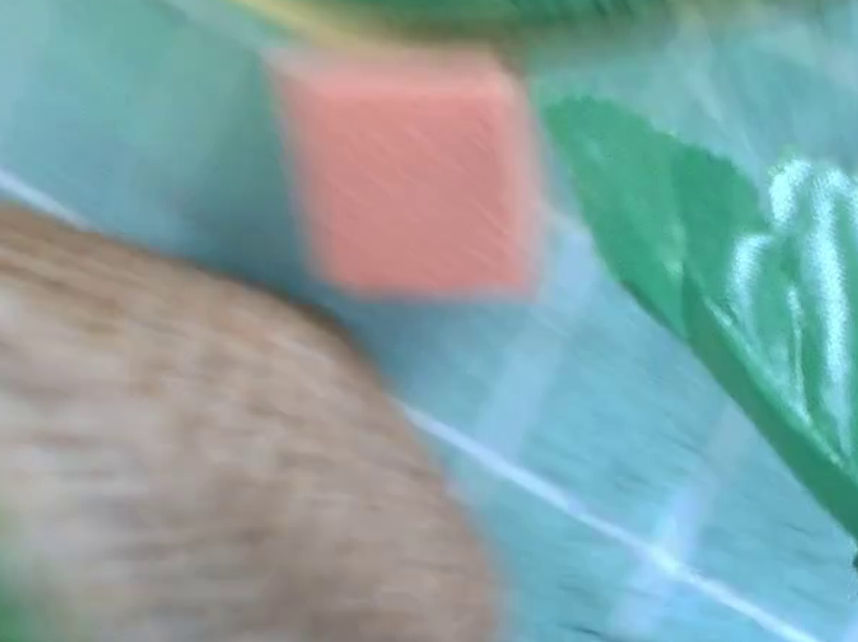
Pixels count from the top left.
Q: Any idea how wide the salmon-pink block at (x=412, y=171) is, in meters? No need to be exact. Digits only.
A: 0.04
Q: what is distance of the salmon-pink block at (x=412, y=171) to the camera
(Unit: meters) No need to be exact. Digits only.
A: 0.21
